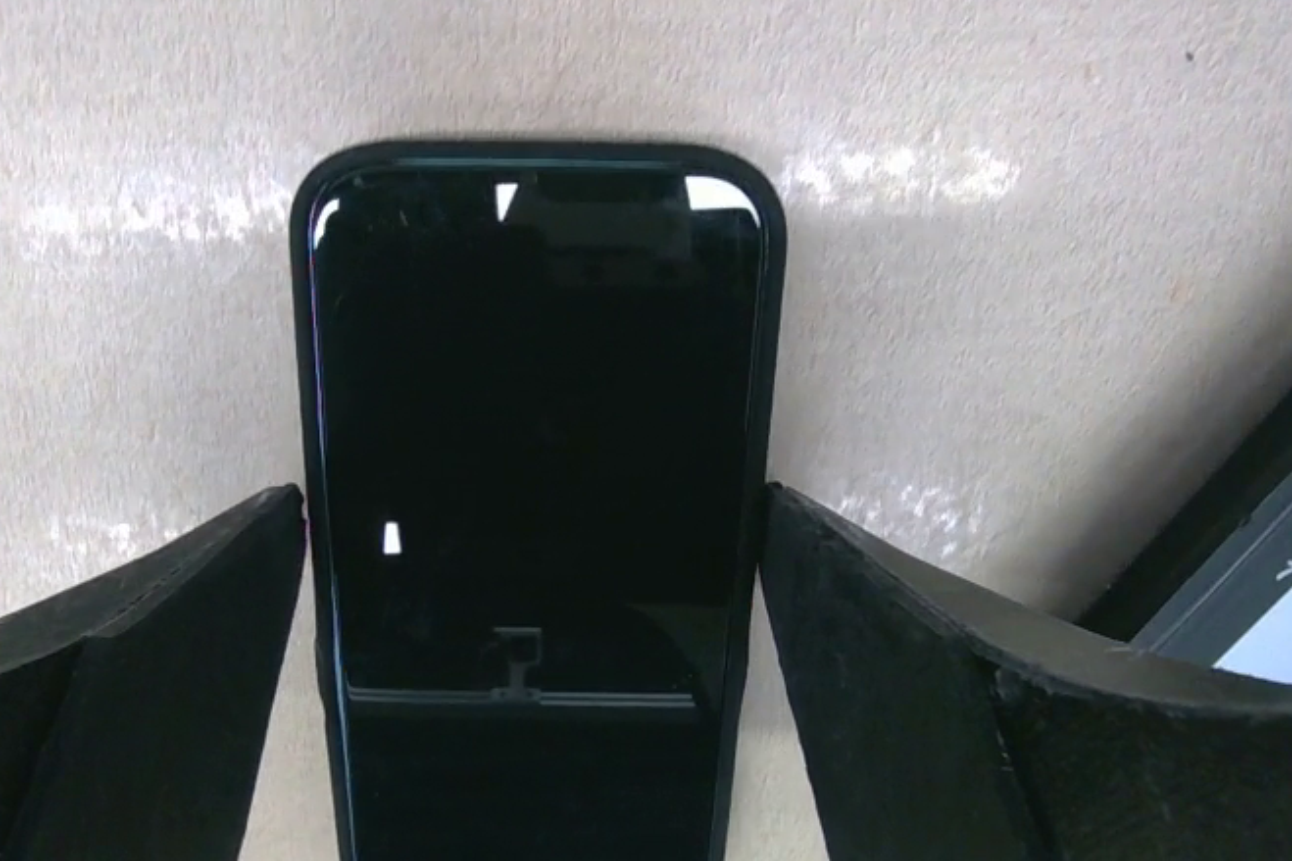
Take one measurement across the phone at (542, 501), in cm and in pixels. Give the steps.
True span ≈ 7.5 cm
Edge pixels: (308, 501), (761, 501)
Span in the image = 761 − 308 = 453 px
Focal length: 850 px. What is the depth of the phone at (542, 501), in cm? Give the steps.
Depth = focal length × true span / span in the image = 850 × 7.5 / 453 = 14.1 cm
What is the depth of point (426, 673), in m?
0.151
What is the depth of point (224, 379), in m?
0.150
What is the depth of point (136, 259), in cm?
14.5
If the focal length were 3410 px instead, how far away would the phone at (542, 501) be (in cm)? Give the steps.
Depth = focal length × true span / span in the image = 3410 × 7.5 / 453 = 56.5 cm
